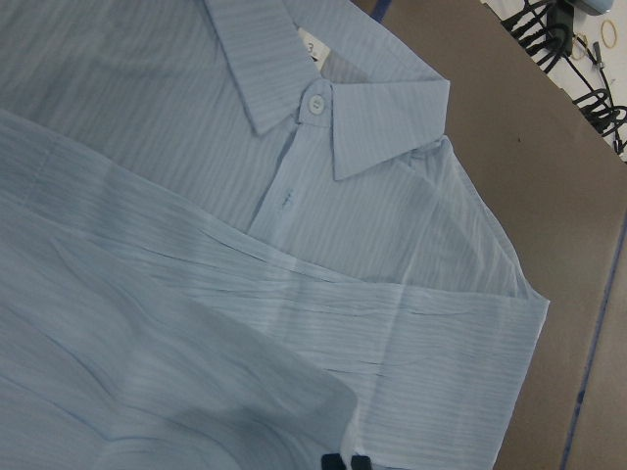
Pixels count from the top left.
Depth estimate for the point at (x=28, y=313), please.
(1) 21.4 cm
(2) 36.7 cm
1
Depth estimate for the point at (x=5, y=387), please.
(1) 41.7 cm
(2) 21.0 cm
(3) 82.6 cm
2
Depth estimate for the point at (x=569, y=280), please.
(1) 207.4 cm
(2) 46.8 cm
(3) 98.5 cm
(4) 436.6 cm
2
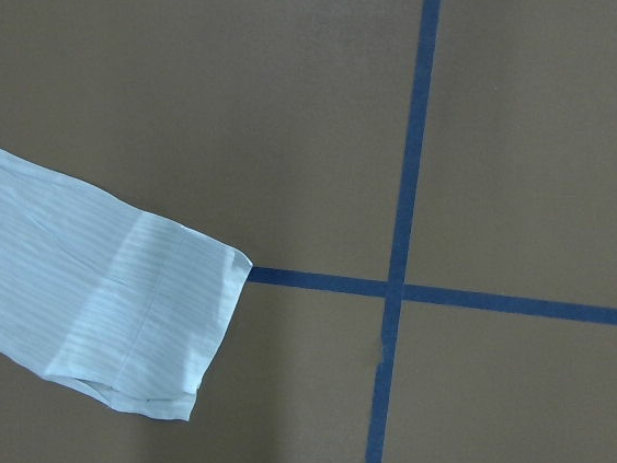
Depth estimate for the point at (x=295, y=440), please.
(1) 31.1 cm
(2) 47.1 cm
1
Depth estimate for the point at (x=479, y=286), please.
(1) 18.0 cm
(2) 30.5 cm
2
Depth estimate for the point at (x=338, y=232), please.
(1) 18.2 cm
(2) 30.8 cm
2
